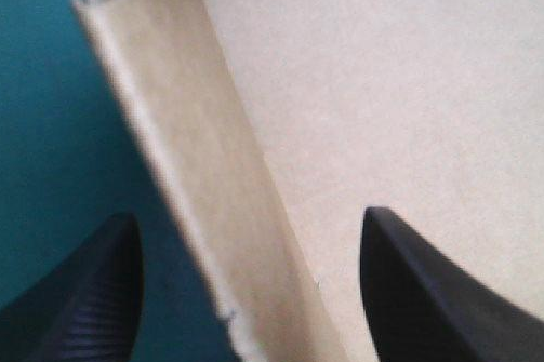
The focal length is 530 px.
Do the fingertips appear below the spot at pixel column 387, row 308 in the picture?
No.
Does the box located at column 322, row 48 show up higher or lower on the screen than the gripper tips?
The box located at column 322, row 48 is higher in the photo.
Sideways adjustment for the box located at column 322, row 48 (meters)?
I'd say 0.023 meters to the right.
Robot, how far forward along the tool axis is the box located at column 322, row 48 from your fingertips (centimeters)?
It's 6.4 centimeters.
